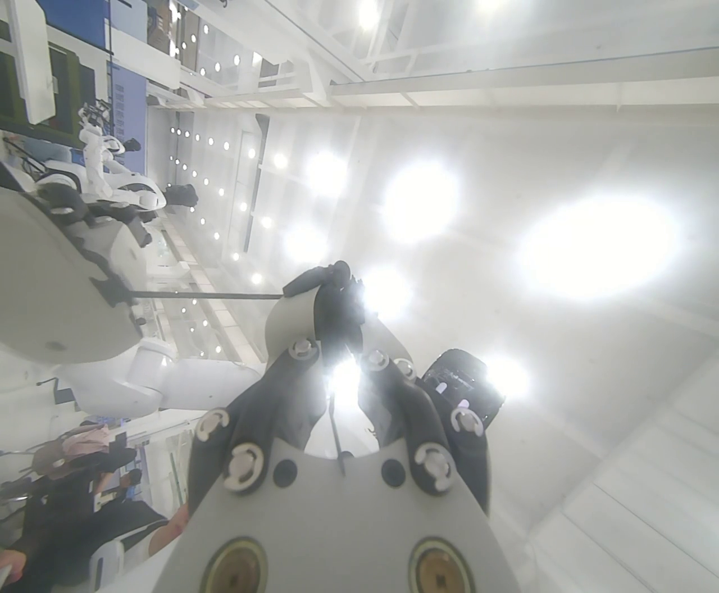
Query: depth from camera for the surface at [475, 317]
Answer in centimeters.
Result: 395.7 centimeters.
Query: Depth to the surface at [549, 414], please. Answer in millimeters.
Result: 3631 millimeters.
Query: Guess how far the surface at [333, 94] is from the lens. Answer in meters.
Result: 4.920 meters.
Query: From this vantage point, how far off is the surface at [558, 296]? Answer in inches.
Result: 137.2 inches.
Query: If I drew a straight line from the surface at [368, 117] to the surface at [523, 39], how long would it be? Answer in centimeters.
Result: 244.1 centimeters.
